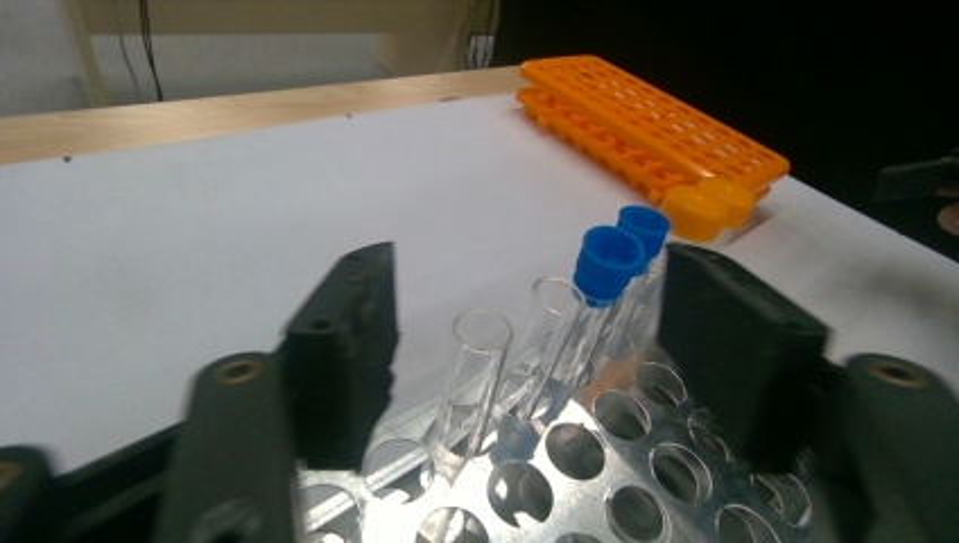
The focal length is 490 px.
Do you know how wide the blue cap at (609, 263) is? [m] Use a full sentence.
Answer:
From the image, the width of the blue cap at (609, 263) is estimated at 0.02m.
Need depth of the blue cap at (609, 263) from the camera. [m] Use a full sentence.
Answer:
The blue cap at (609, 263) appears at a camera distance of 0.13m.
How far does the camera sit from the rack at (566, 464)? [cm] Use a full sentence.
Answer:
The distance between the lens and the rack at (566, 464) is 14cm.
